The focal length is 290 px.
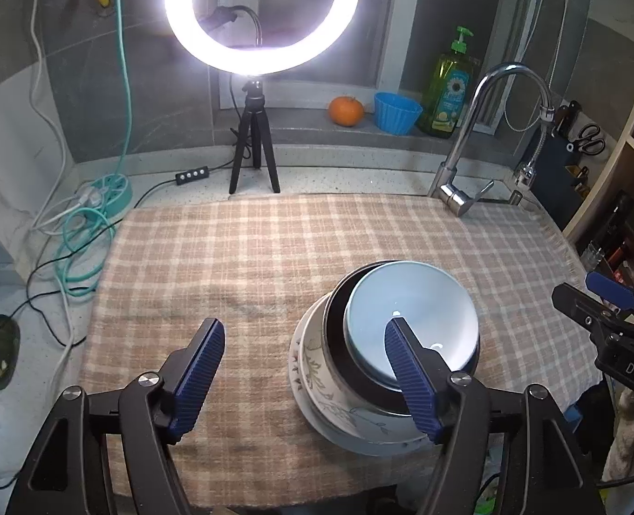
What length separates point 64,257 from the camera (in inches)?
13.22

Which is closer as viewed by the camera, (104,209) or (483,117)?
(104,209)

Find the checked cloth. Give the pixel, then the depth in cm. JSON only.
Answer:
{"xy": [264, 254], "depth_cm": 38.4}

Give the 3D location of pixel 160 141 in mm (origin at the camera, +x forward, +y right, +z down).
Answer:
(488, -320, -236)

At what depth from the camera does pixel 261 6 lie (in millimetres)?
414

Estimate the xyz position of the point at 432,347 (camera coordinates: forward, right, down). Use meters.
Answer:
(0.209, 0.093, 0.072)

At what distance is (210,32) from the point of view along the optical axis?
0.313 meters

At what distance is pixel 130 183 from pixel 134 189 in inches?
0.65

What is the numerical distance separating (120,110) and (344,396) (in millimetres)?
611

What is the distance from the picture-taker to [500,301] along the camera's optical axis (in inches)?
15.12

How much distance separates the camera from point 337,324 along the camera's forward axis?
22.0 cm

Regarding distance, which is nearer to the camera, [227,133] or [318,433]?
[318,433]

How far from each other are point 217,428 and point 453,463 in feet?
0.867

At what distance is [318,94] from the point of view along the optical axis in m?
0.588

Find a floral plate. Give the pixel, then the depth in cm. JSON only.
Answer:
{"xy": [310, 380], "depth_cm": 24.5}

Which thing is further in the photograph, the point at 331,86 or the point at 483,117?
the point at 483,117

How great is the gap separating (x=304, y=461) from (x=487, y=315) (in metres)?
0.312

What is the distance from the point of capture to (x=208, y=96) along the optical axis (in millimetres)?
443

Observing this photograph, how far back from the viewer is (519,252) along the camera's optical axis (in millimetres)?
463
